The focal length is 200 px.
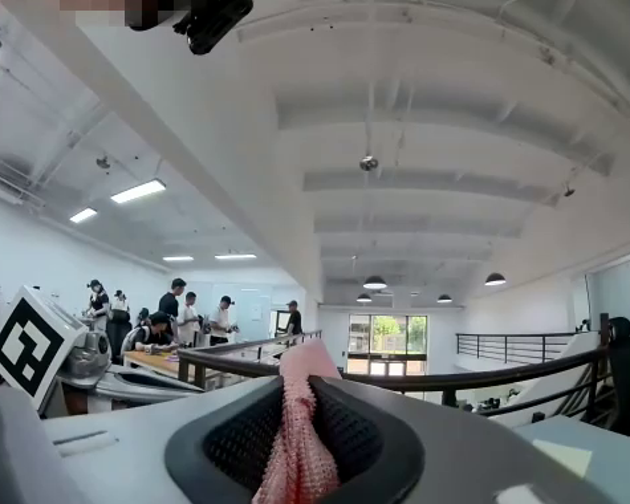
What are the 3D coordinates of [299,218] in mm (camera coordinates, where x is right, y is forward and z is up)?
(-295, 3760, 638)

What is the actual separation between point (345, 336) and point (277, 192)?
238.73 inches

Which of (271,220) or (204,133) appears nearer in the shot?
(204,133)

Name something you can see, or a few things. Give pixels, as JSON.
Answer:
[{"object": "pink cloth", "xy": [293, 463]}]

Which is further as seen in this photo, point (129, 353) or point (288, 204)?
point (288, 204)

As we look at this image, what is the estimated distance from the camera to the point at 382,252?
20.571 feet

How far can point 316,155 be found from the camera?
129.12 inches

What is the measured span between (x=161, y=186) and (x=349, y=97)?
9.013 feet

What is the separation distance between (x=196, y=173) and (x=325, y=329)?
6.90m

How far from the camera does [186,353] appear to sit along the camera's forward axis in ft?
3.43

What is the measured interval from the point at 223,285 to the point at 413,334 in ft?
23.45

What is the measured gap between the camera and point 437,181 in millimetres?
3518

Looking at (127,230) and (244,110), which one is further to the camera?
(127,230)

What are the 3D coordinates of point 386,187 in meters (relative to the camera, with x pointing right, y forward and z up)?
(1.343, 3.660, 1.215)

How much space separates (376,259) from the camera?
6364mm

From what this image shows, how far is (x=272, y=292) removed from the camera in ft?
19.52

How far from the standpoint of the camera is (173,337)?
2.24m

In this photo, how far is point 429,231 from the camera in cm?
481.1
